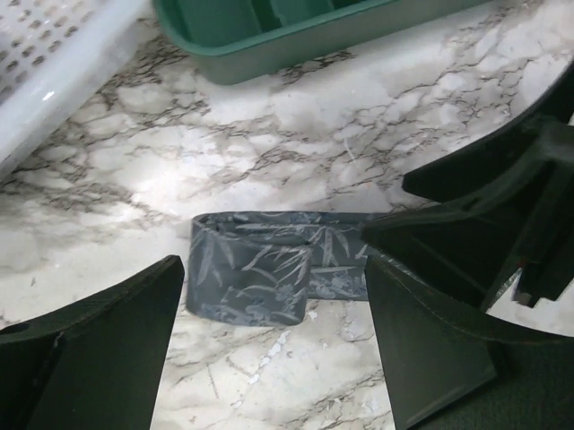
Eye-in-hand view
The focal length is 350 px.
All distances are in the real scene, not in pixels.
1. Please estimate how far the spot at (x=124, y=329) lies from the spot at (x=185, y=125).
Approximately 20.4 cm
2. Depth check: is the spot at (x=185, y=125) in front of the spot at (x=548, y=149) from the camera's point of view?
No
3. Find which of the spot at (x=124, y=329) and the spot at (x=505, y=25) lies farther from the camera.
The spot at (x=505, y=25)
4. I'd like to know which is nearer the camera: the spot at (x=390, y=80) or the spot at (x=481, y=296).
The spot at (x=481, y=296)
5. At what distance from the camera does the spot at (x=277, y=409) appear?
Approximately 28.8 cm
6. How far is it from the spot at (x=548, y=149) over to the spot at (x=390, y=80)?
Approximately 18.7 cm
